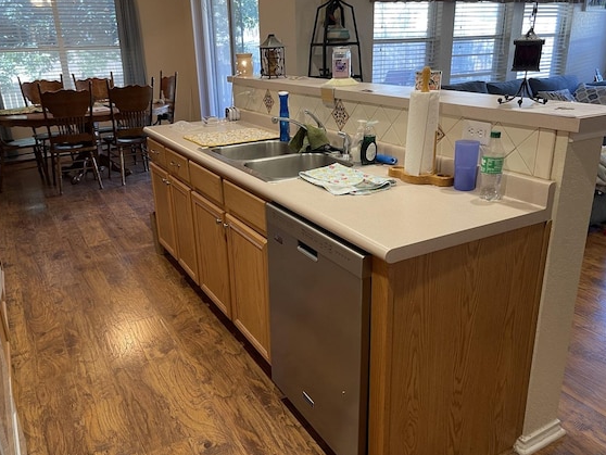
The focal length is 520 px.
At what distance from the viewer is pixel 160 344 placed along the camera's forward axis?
2.52 meters

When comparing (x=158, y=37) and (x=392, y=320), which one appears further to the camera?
(x=158, y=37)

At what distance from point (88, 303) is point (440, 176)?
6.92 feet

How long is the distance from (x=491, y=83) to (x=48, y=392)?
5.78 m

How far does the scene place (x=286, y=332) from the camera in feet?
6.24

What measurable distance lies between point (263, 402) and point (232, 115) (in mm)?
2011

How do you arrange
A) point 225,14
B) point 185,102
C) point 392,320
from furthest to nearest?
point 185,102 → point 225,14 → point 392,320

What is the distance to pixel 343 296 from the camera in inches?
58.8

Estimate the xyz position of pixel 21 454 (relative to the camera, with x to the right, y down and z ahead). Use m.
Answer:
(-0.94, 0.75, 1.72)

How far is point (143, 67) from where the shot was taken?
7.08 meters

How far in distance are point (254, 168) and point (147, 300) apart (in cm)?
115

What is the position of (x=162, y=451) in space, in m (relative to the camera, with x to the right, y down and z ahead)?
(-0.50, 0.80, 1.86)

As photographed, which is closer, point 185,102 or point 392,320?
point 392,320

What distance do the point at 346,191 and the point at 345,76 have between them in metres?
0.96

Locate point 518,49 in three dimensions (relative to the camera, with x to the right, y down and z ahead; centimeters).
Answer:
(74, -61, 181)

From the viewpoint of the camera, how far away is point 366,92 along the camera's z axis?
2.24 meters

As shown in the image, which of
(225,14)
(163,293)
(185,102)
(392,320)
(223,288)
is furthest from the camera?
(185,102)

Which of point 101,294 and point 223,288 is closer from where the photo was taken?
point 223,288

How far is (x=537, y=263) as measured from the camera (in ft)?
5.27

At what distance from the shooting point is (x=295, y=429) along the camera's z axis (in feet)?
6.38

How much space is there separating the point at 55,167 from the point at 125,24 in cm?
230

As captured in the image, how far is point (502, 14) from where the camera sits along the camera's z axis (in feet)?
21.5

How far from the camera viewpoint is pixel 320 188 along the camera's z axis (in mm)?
1854
